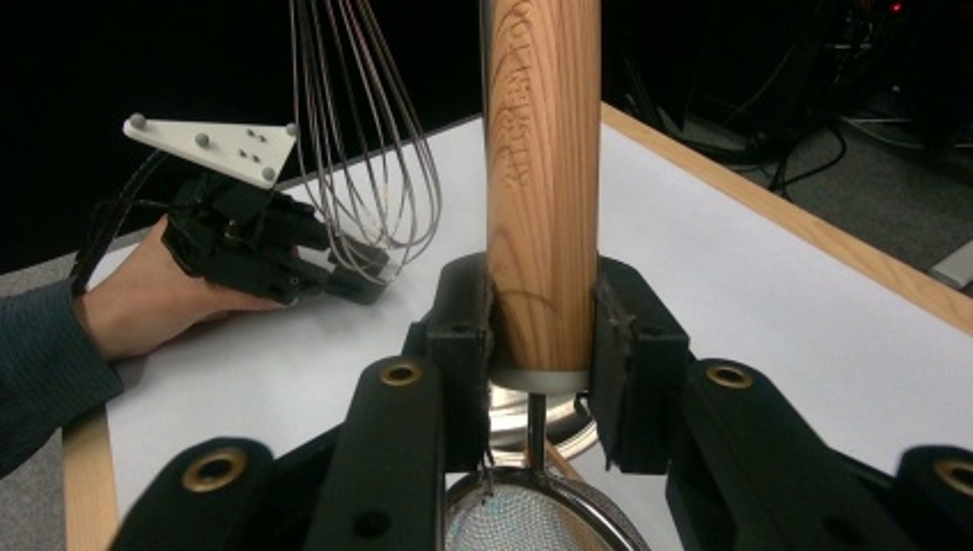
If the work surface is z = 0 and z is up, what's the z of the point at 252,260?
77 mm
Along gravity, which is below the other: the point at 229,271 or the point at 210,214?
The point at 229,271
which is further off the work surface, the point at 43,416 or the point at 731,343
The point at 43,416
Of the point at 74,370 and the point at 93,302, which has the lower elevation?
The point at 74,370
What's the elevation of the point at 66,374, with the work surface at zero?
41 mm
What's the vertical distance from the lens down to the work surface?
281 mm
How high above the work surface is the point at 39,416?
28 mm
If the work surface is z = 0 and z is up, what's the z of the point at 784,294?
0 mm
